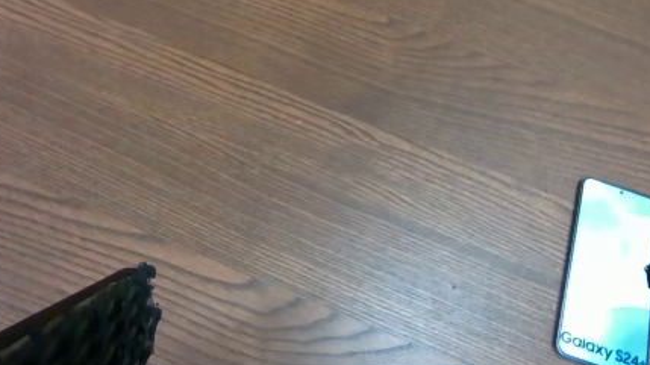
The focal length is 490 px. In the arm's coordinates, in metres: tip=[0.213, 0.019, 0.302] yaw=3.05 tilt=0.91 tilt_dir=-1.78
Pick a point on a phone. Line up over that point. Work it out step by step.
Phone: pixel (606, 302)
Going straight down, the gripper lands at: (325, 342)
Gap right in the image: about 0.231 m
Gap up in the image: about 0.034 m
Image right, in the arm's axes = (cos(yaw), sin(yaw)) = (cos(3.05), sin(3.05)) = (-0.996, 0.091)
Image up, in the arm's axes = (-sin(yaw), cos(yaw)) = (-0.091, -0.996)
Move = gap right * image right + gap up * image up = 0.231 * (-0.996, 0.091) + 0.034 * (-0.091, -0.996) = (-0.233, -0.013) m
New position = tip + move = (0.213, 0.019) + (-0.233, -0.013) = (-0.020, 0.006) m
Distance to move = sqrt((-0.233)^2 + (-0.013)^2) = 0.233 m
Lined up already (within 0.02 m)? 0.233 >= 0.02, so no
